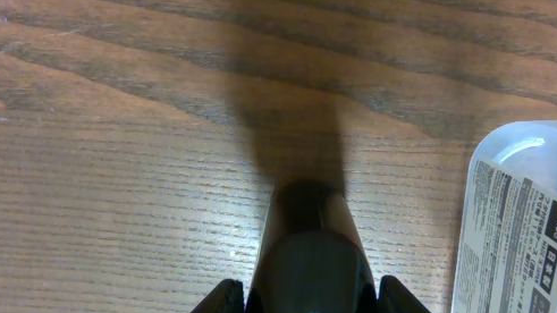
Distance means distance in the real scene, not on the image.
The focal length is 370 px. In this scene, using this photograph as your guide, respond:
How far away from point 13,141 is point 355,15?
0.140 m

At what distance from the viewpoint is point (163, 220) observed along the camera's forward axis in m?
0.155

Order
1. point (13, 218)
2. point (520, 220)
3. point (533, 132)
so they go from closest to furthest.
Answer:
point (520, 220) < point (533, 132) < point (13, 218)

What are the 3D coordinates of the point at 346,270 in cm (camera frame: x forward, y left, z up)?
(8.7, -1.6, -2.7)

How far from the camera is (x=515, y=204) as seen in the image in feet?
0.344

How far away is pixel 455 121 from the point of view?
14.0cm

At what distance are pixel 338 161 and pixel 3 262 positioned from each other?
149 mm

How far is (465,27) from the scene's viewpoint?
0.132 metres

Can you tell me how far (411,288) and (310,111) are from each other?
90mm

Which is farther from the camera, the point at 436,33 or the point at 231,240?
the point at 231,240

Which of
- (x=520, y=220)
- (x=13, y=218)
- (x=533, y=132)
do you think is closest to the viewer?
(x=520, y=220)

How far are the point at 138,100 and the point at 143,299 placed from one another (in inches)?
3.45

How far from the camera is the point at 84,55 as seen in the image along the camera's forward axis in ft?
0.462

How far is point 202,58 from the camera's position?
139mm

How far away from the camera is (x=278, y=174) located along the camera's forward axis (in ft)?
0.486

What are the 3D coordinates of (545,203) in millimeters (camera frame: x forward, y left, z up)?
(91, -70, -12)

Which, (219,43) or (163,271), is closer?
(219,43)

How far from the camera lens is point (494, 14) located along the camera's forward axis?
0.428 ft

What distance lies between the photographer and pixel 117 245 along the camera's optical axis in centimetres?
15.9

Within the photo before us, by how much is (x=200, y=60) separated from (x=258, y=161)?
1.72 inches

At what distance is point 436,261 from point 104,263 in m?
0.143

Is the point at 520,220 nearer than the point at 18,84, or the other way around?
the point at 520,220

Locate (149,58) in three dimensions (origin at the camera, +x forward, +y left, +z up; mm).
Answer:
(140, 48, 36)
